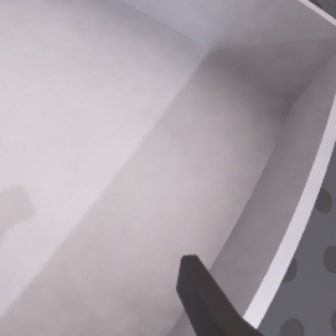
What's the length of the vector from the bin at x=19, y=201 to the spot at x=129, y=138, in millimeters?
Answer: Estimated: 69 mm.
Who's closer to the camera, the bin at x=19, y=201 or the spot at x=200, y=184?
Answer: Should be the bin at x=19, y=201.
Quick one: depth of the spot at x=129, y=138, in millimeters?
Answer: 204 mm.
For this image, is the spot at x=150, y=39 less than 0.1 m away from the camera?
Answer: No
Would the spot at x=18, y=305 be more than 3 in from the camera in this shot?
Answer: Yes
